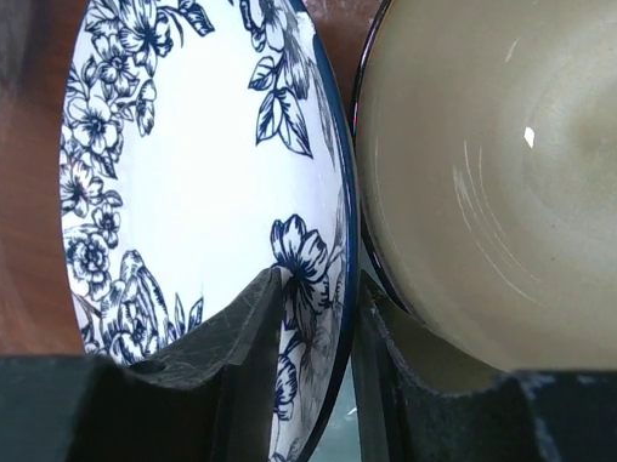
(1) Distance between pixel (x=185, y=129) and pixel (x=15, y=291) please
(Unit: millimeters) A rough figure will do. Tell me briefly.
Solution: Best guess: 230 mm.
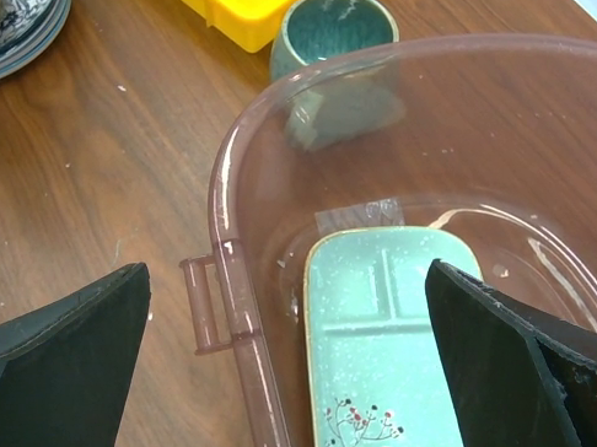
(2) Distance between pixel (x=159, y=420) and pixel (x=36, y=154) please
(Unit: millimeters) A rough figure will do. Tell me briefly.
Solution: Best guess: 244 mm.
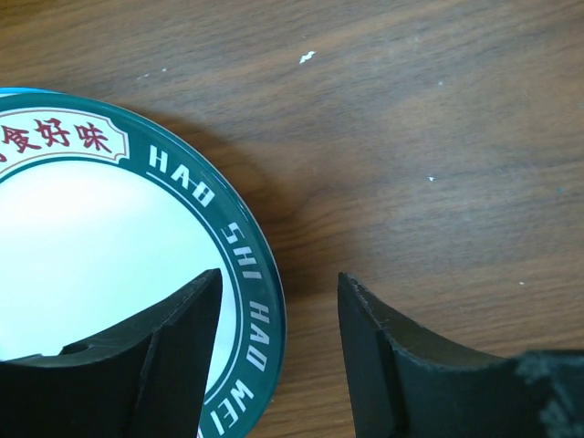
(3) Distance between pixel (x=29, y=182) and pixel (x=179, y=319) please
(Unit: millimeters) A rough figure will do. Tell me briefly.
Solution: Best guess: 135 mm.
